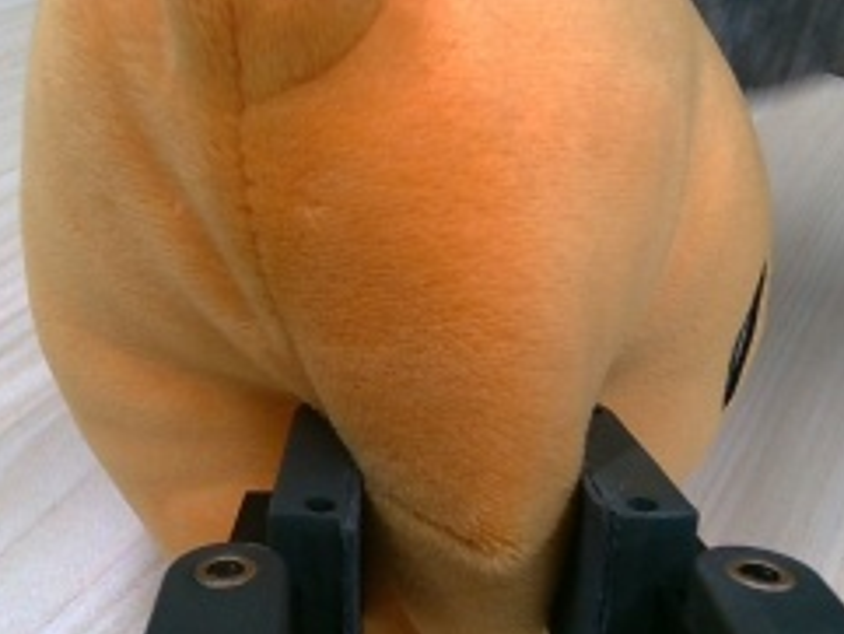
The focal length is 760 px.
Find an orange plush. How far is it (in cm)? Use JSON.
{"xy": [400, 204], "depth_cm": 6.7}
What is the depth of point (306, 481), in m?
0.079
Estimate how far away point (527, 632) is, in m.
0.088
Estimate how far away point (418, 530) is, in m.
0.081
